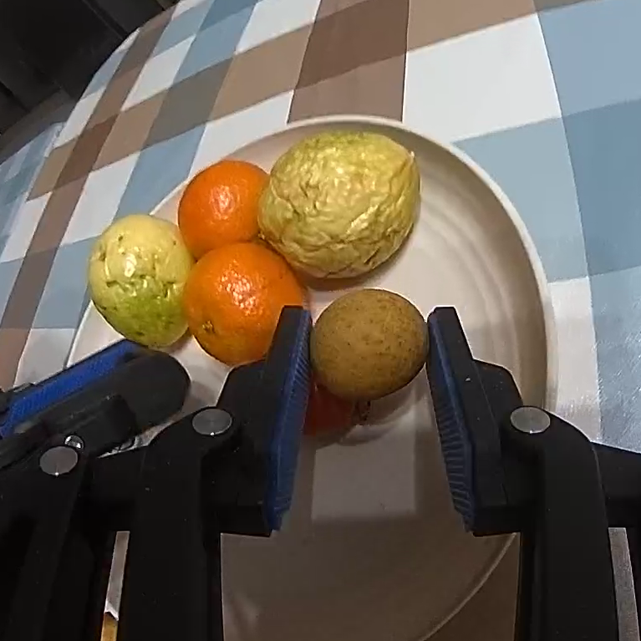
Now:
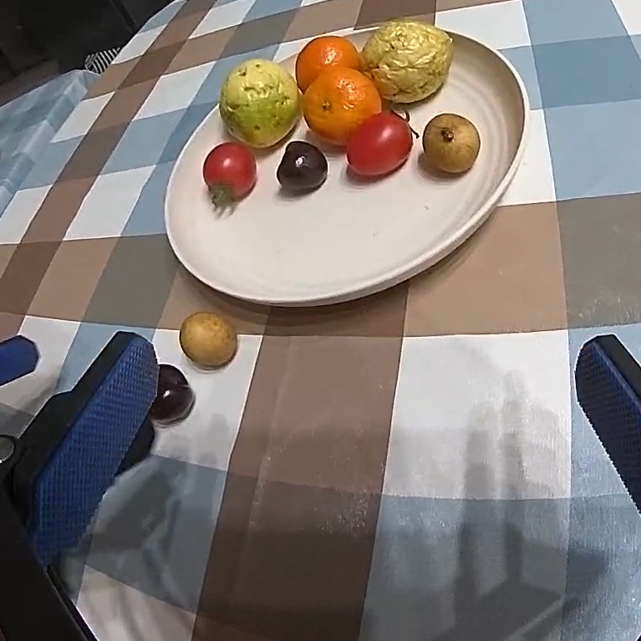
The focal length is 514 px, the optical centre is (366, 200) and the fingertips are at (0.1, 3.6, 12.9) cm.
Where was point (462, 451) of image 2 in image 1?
out of view
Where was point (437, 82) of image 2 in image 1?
[394, 243]
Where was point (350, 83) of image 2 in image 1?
[239, 285]
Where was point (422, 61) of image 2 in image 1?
[355, 228]
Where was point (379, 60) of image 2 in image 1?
[282, 233]
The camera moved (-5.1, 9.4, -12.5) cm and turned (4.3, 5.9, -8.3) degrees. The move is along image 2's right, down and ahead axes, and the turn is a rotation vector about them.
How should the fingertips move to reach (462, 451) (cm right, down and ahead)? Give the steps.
In image 1: out of view, so can't triangulate
Depth by eye ≈ 17.1 cm
Right of the camera ≈ 3.5 cm
Down from the camera ≈ 9.3 cm
Offset = (right, down, depth) - fingertips = (3.5, 9.3, 17.1) - (0.1, 3.6, 12.9) = (3.4, 5.7, 4.2) cm
Would closing now pinch that exact spot? no
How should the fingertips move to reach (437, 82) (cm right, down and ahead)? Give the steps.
In image 1: (394, 243)
Lens distortion: small
Without the rotation = (394, 243) rotated by (-4.3, -5.9, 8.3) degrees = (332, 282)
Disparity in y = 282 - 82 = 200 px
Pixels from centre = 282 - 200 = 82 px
Depth = (focal length × move down - pixels from centre × move ahead) / disparity = (514 × 9.4 - 82 × (-12.5)) / 200 = (4831.6 - (-1025)) / 200 = 5856.6 / 200 = 29.3 cm
Right of the camera ≈ 4.1 cm
Down from the camera ≈ -6.9 cm
Offset = (right, down, depth) - fingertips = (4.1, -6.9, 29.3) - (0.1, 3.6, 12.9) = (4.0, -10.5, 16.4) cm
Would closing now pinch that exact spot? no
